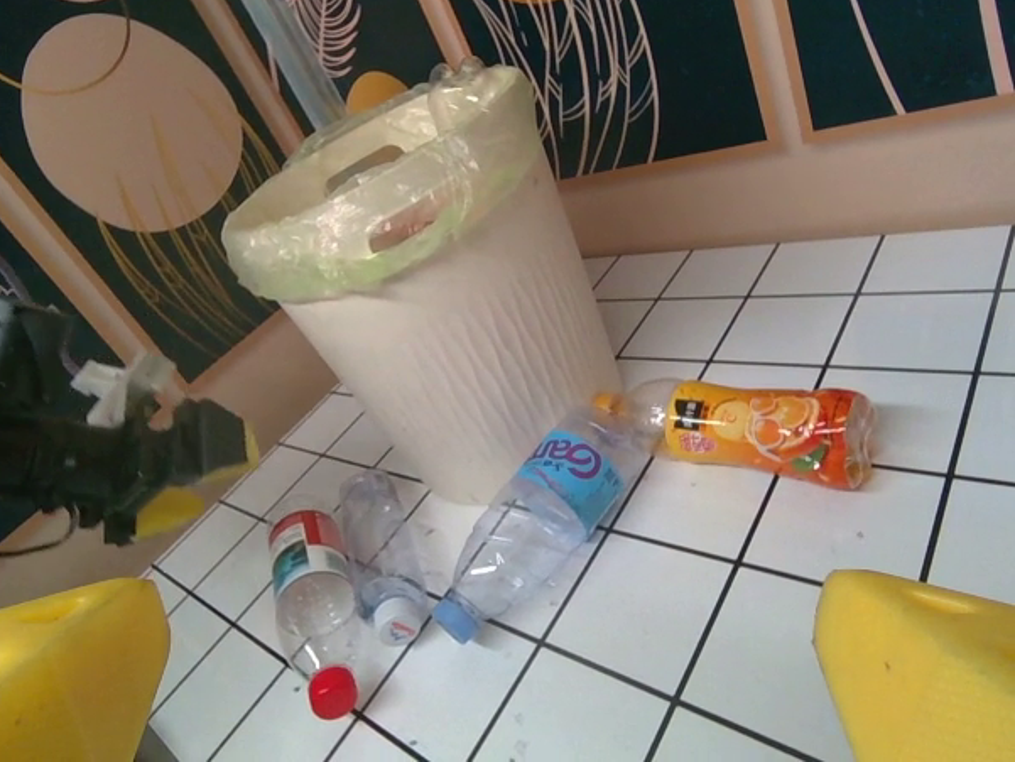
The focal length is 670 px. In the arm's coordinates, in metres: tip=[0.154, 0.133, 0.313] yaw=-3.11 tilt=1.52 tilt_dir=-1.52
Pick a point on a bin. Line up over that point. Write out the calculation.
Bin: pixel (424, 289)
Spot straight below the gripper: below the image
Offset right in the image: about -0.077 m
Offset up in the image: about 0.356 m
Image right, in the arm's axes = (cos(yaw), sin(yaw)) = (cos(-3.11), sin(-3.11)) = (-1.000, -0.032)
Image up, in the arm's axes = (-sin(yaw), cos(yaw)) = (0.032, -1.000)
Move = offset right * image right + offset up * image up = -0.077 * (-1.000, -0.032) + 0.356 * (0.032, -1.000) = (0.088, -0.354) m
Target = tip + move = (0.154, 0.133) + (0.088, -0.354) = (0.242, -0.221) m
Distance to move = sqrt(0.088^2 + (-0.354)^2) = 0.365 m
Lined up before moving (within 0.02 m)? 0.365 >= 0.02, so no
